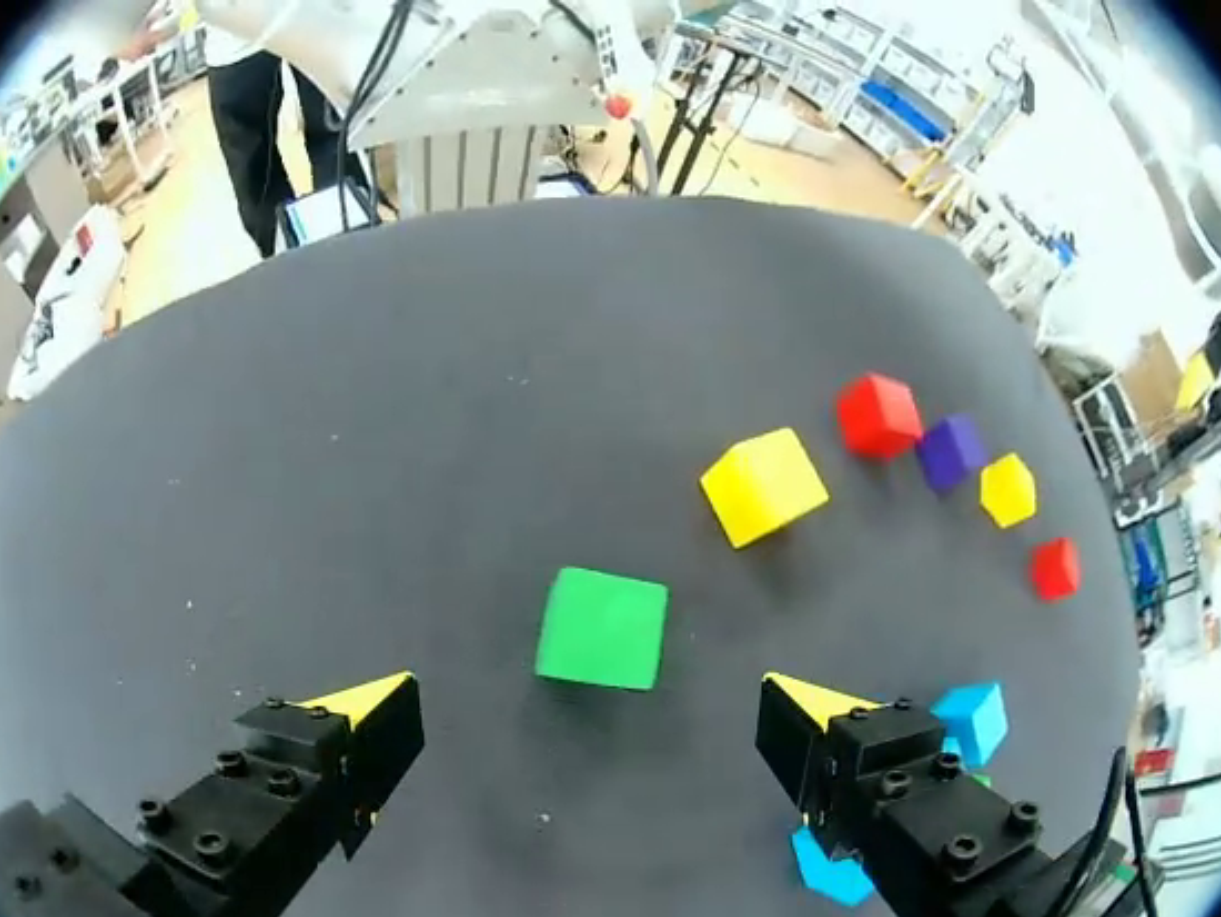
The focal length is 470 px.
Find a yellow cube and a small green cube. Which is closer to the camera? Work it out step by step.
Yellow cube: pixel (762, 482), depth ≈ 15.0 cm
Small green cube: pixel (600, 638), depth ≈ 12.1 cm
Depths: 12.1 < 15.0
Closer to the camera: small green cube
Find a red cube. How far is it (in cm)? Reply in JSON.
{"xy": [875, 409], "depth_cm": 18.7}
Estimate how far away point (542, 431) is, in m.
0.171
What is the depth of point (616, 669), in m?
0.119
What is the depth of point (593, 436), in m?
0.176
